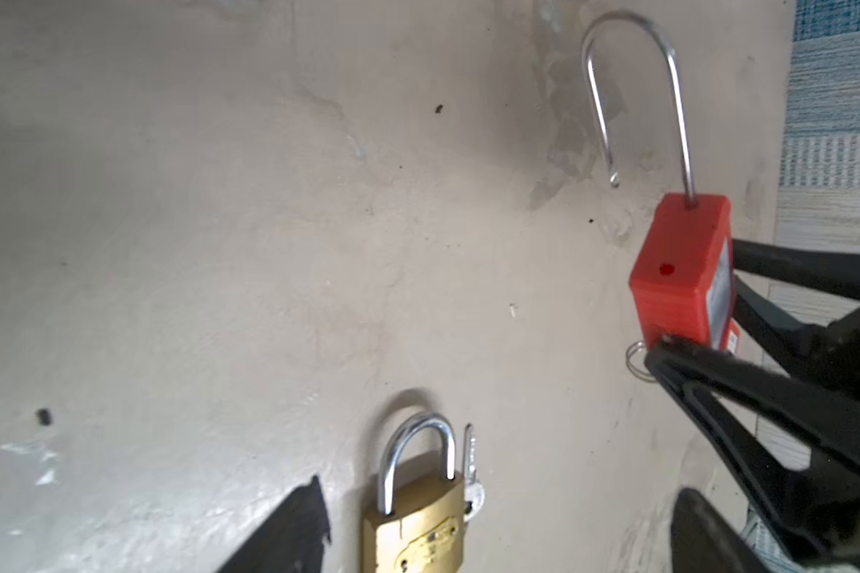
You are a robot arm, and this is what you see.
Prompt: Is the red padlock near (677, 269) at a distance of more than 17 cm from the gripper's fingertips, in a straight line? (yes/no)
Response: no

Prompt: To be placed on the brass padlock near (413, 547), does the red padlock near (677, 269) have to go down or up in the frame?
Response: down

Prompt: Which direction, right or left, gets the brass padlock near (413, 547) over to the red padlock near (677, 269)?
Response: right

